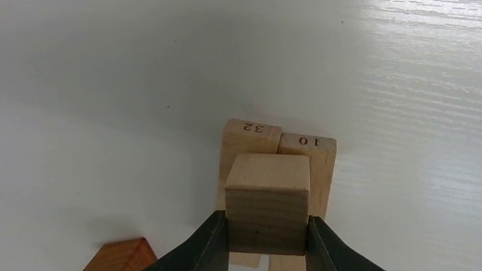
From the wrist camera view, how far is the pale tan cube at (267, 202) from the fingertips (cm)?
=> 2.0 cm.
